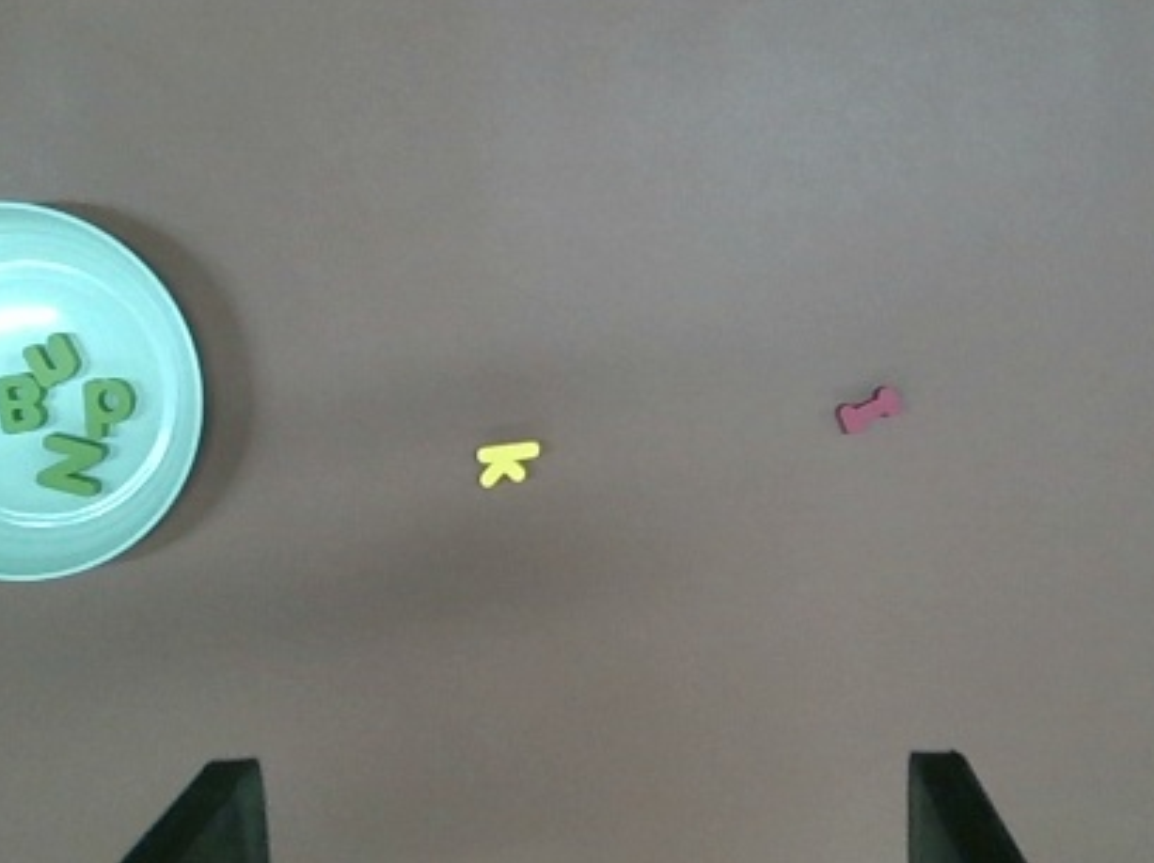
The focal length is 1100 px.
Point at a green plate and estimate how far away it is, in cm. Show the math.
Pixel: (7, 356)
Edges: (8, 204), (8, 579)
Size in the image = 579 − 204 = 375 px
Actual size ≈ 19.8 cm
Depth = focal length × actual size / size in the image = 1100 × 19.8 / 375 = 58.1 cm
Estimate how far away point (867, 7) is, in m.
0.57
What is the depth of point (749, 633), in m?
0.62
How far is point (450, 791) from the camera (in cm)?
62.4
